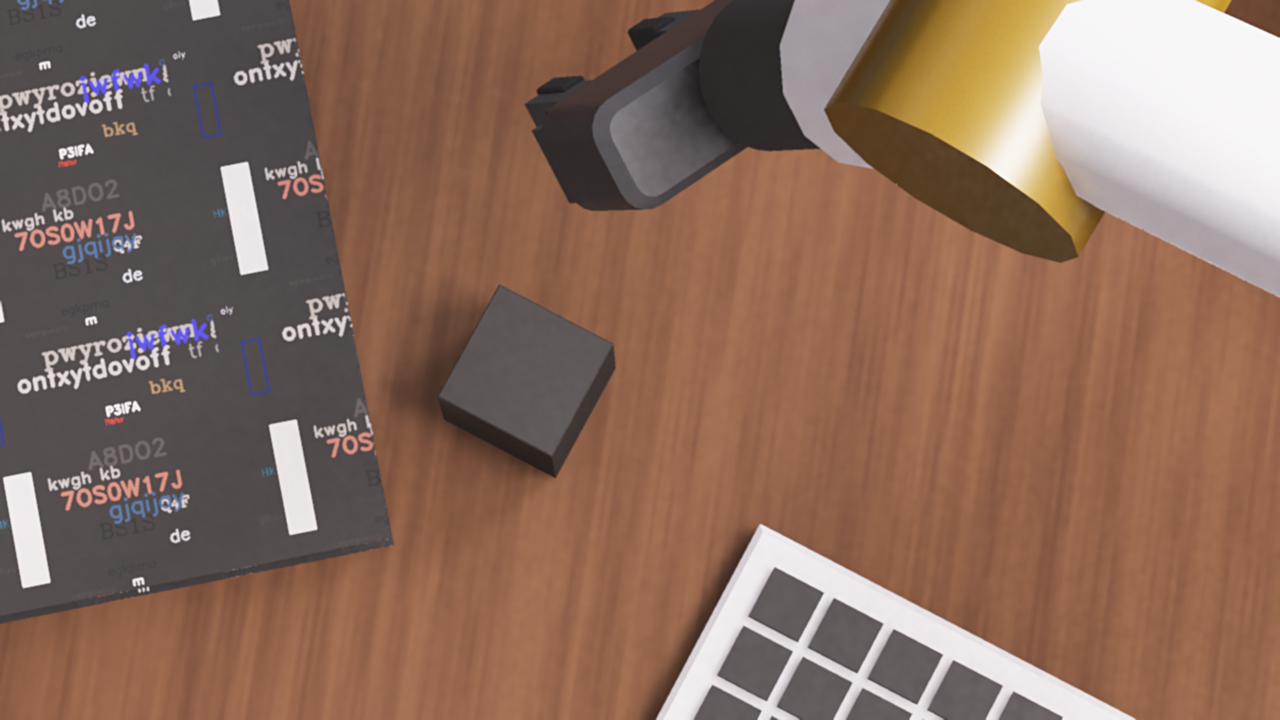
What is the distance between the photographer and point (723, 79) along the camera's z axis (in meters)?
1.202

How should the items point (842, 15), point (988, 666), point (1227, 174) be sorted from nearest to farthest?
point (1227, 174), point (842, 15), point (988, 666)

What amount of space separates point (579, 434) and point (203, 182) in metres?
0.131

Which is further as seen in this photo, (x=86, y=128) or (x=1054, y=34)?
(x=86, y=128)

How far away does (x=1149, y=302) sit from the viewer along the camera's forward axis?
55.30 inches

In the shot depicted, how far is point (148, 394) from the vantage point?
1389 millimetres

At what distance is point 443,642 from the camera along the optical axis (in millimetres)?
1388

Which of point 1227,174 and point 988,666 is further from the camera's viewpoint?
point 988,666

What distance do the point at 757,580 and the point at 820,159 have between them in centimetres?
12.8

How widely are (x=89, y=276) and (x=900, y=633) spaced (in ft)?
0.836

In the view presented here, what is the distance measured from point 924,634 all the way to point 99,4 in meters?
0.302

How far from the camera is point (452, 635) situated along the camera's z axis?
4.555 ft

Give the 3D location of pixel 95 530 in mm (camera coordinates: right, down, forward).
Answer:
(-155, 49, 1382)

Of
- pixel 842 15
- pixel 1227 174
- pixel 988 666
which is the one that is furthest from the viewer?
pixel 988 666

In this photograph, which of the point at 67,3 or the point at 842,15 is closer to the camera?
the point at 842,15

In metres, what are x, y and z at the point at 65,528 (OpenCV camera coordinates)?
(-0.164, 0.048, 1.382)

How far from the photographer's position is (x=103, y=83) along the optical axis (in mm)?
1407

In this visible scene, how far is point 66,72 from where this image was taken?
1408mm

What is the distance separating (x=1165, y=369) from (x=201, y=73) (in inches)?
11.51

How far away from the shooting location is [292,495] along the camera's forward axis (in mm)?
1383

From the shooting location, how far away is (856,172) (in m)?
1.413

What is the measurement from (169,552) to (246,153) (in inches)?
4.67

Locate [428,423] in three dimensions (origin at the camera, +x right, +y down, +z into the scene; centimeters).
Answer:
(-6.1, 1.8, 140.0)
